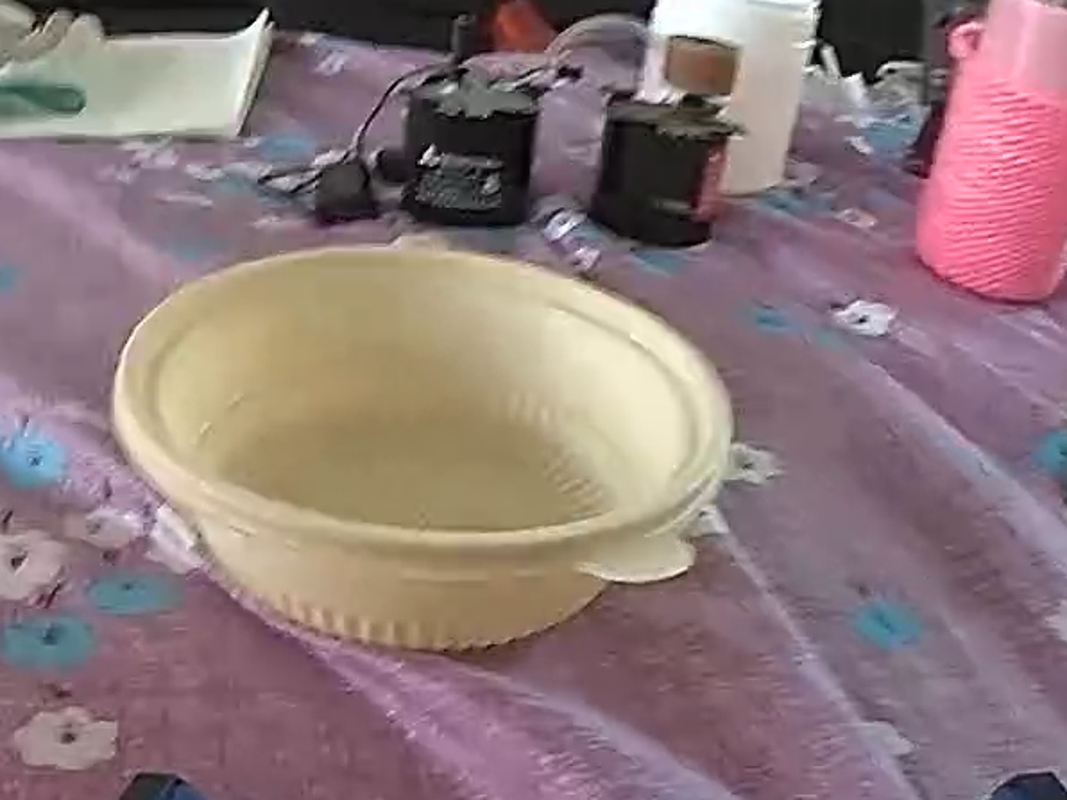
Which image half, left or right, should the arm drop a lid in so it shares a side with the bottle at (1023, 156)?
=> right
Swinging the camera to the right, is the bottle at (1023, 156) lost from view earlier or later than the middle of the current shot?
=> later
